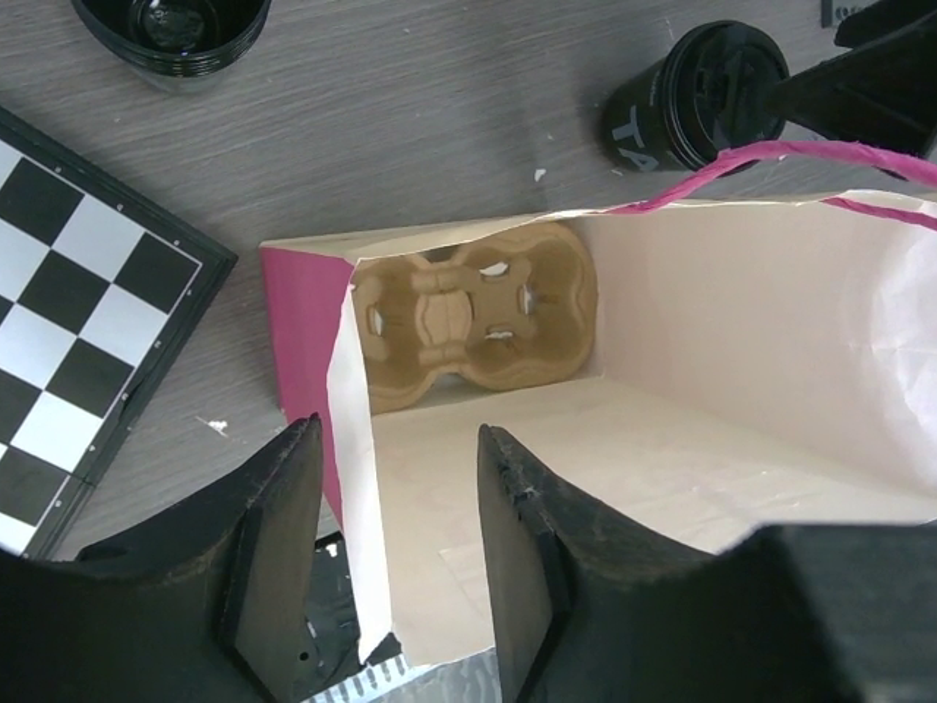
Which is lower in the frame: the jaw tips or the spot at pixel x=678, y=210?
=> the jaw tips
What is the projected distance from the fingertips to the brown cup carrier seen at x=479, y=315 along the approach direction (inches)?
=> 8.0
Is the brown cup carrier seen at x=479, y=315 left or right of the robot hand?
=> right
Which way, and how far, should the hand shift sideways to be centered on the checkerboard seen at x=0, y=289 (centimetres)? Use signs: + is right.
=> -21.9
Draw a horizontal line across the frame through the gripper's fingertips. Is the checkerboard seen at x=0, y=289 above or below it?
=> above
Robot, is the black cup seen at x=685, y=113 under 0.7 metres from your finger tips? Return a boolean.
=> true
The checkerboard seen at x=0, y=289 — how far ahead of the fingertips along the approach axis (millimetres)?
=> 164
